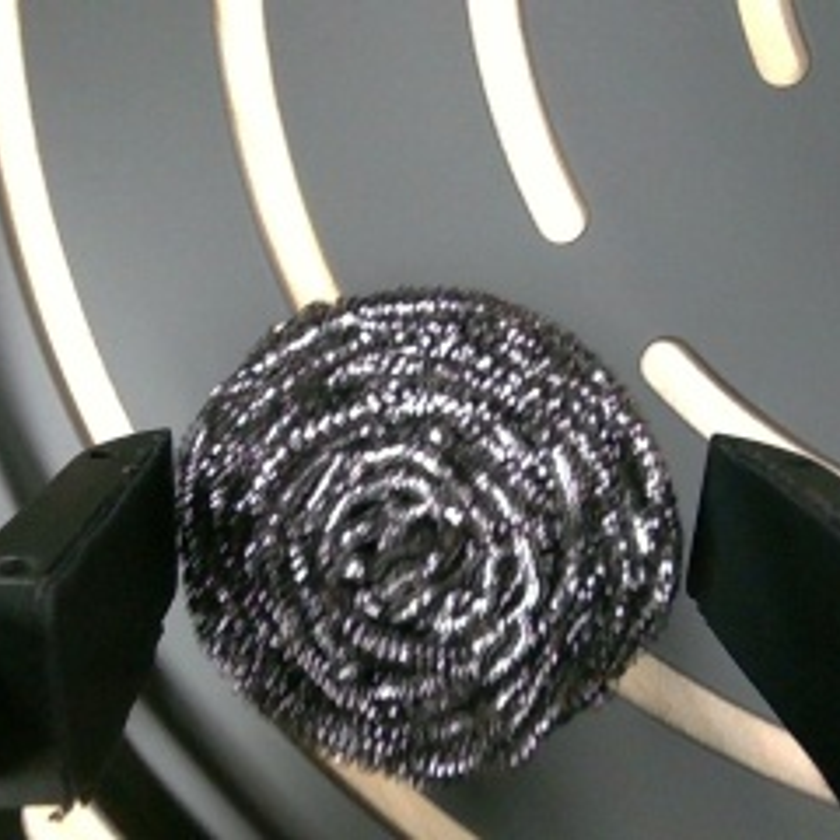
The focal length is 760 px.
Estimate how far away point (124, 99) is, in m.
0.12
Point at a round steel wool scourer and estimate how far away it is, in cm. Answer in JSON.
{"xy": [428, 526], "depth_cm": 7.9}
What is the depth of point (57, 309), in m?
0.13
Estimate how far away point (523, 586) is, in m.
0.09
